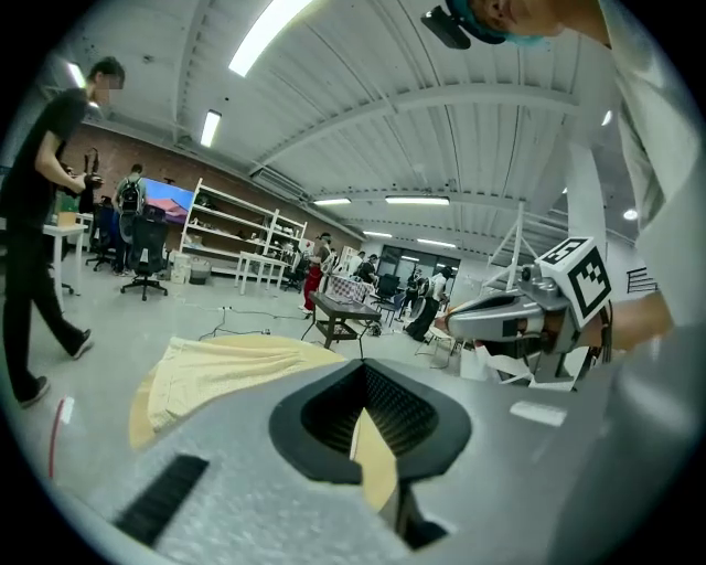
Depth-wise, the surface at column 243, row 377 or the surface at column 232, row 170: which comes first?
The surface at column 243, row 377.
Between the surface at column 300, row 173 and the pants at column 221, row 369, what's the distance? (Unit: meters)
4.30 metres.
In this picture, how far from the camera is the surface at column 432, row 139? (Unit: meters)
1.66 metres.
